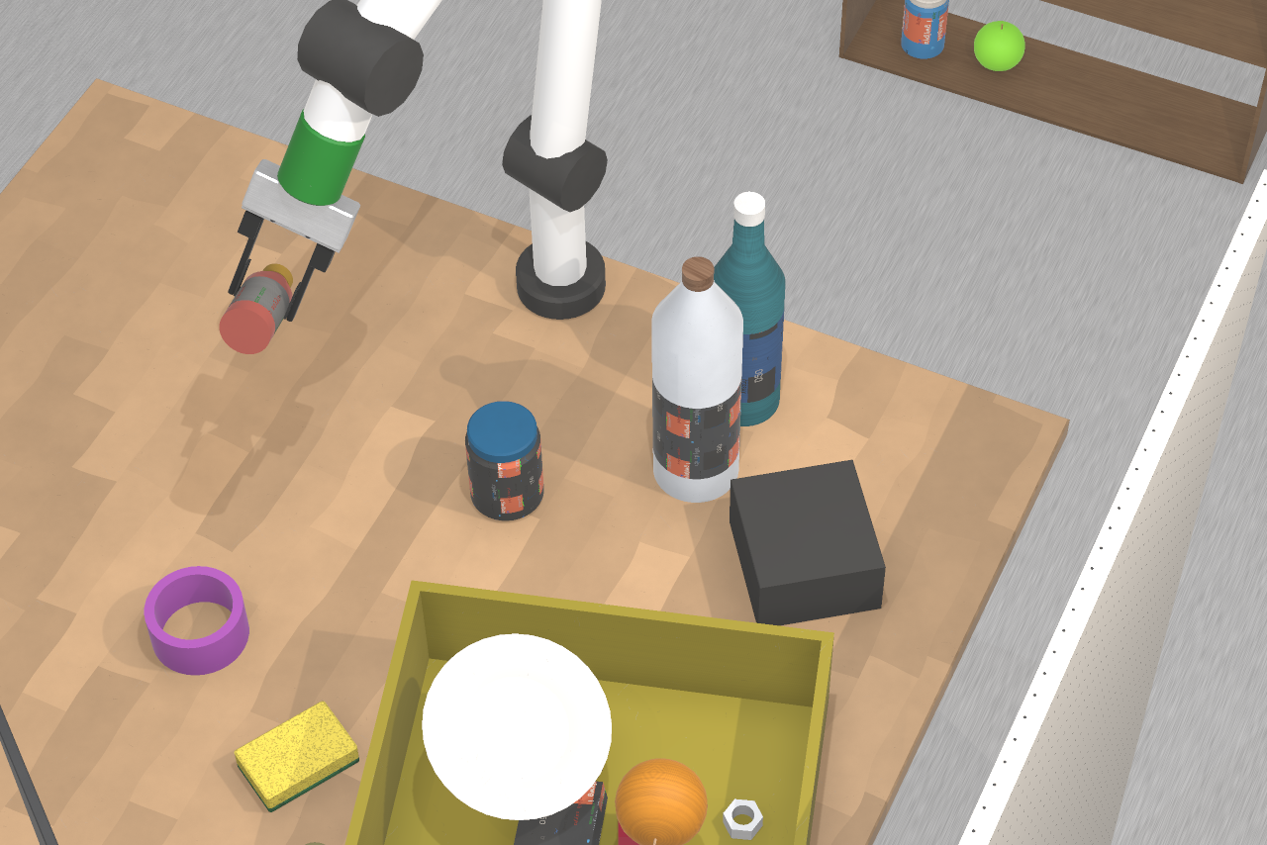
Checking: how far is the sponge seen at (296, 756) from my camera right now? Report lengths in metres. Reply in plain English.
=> The depth is 2.53 m.
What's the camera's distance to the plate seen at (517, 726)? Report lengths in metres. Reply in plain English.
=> Roughly 2.46 m.
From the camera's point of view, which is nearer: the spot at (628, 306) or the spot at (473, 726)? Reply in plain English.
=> The spot at (473, 726) is in front.
